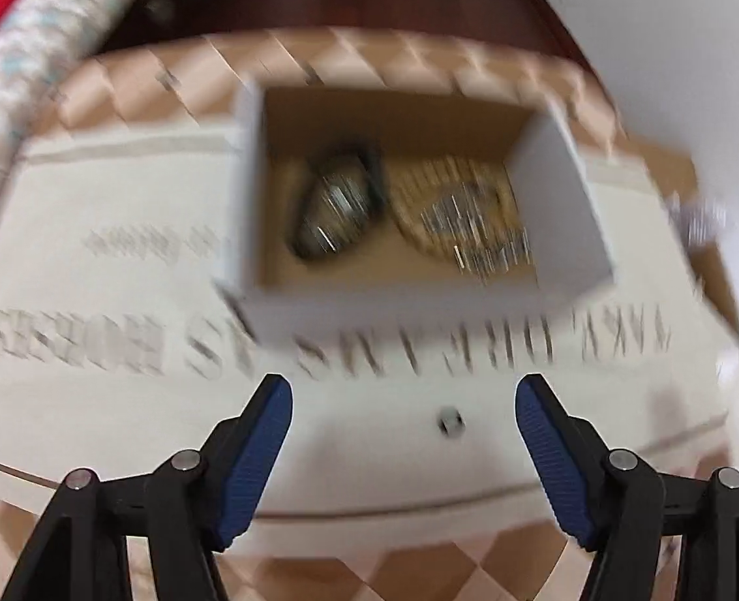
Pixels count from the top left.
Of the pair the surface at <442, 68> and the surface at <502, 525>, the one farther out is the surface at <442, 68>.
Given the surface at <516, 555> and the surface at <627, 156>, the farther one from the lens is the surface at <627, 156>.
The distance from the camera to the surface at <105, 361> is 19.2 centimeters.
Looking through the camera, the surface at <448, 539> is about 18.5 centimeters away.
